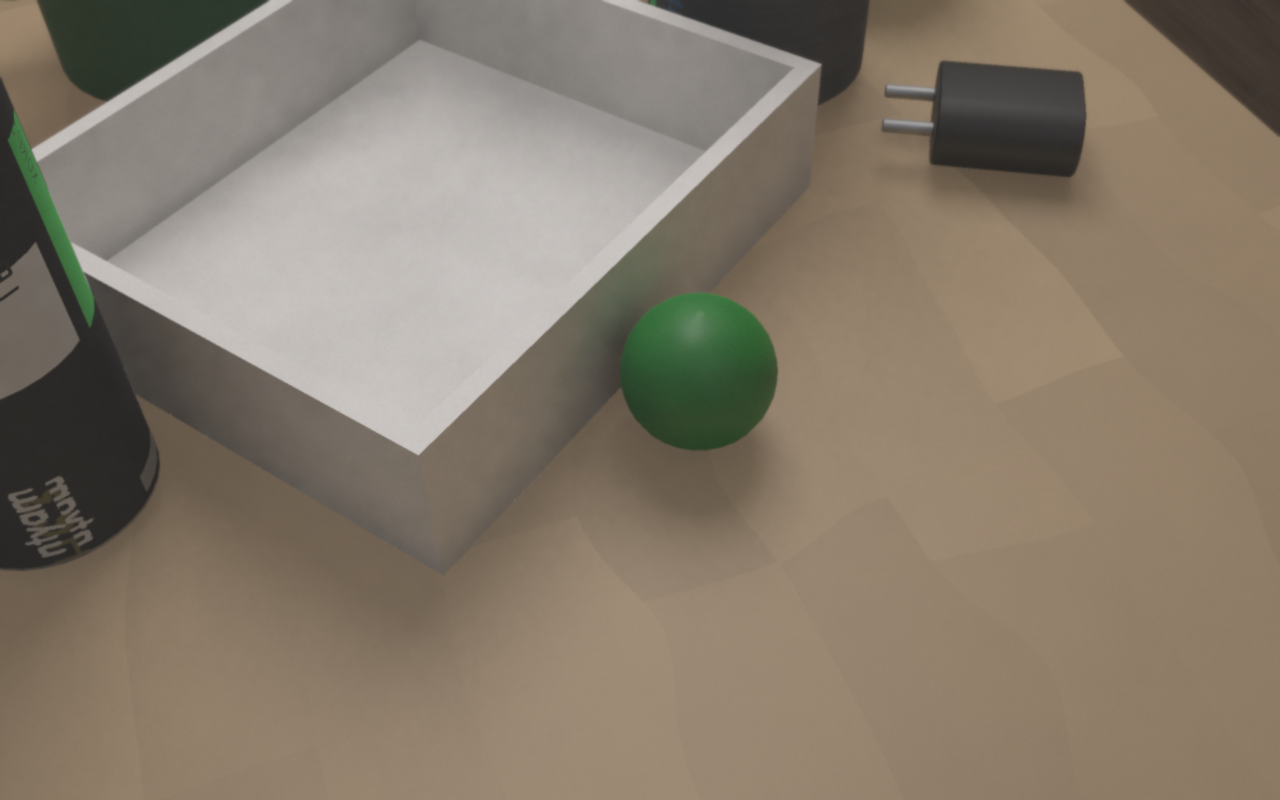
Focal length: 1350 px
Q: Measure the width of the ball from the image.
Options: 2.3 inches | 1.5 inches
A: 1.5 inches
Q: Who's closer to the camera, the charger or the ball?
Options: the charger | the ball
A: the ball
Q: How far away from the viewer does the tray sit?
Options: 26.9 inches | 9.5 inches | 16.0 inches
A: 16.0 inches
